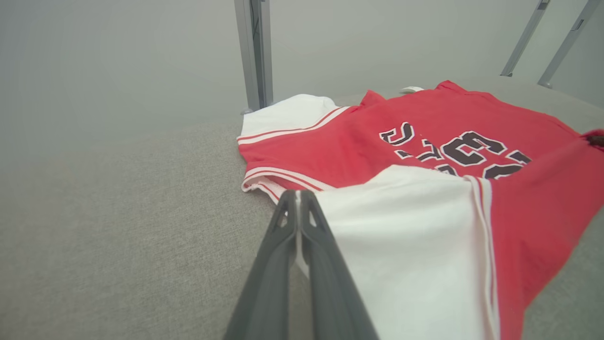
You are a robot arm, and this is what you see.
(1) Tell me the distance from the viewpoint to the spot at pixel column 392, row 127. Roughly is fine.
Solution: I'd say 25 cm.
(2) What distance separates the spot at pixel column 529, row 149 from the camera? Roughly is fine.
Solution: It's about 24 cm away.
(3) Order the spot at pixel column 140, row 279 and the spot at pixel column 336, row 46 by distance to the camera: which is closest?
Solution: The closer one is the spot at pixel column 140, row 279.
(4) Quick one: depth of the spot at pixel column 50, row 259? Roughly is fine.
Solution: Its depth is about 14 cm.
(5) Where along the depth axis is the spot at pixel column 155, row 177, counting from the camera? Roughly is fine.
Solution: The depth is 21 cm.
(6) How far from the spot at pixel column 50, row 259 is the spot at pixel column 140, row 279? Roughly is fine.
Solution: About 7 cm apart.
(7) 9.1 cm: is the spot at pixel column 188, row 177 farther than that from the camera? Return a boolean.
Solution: True
